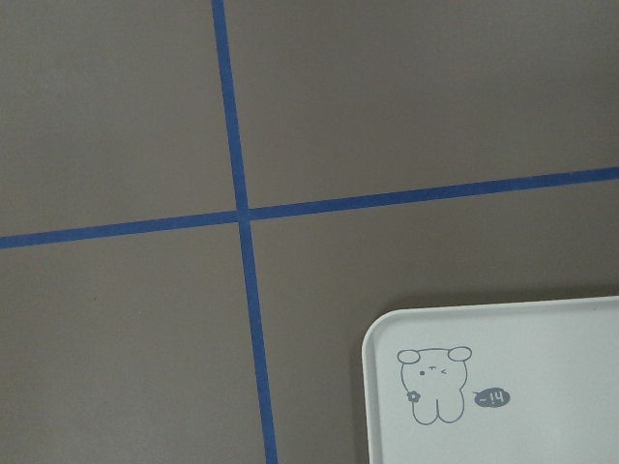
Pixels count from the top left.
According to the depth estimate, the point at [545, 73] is 36 cm from the camera.
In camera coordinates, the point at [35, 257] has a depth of 38 cm.
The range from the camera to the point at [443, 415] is 36 cm.
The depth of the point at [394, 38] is 36 cm.
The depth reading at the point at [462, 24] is 36 cm.
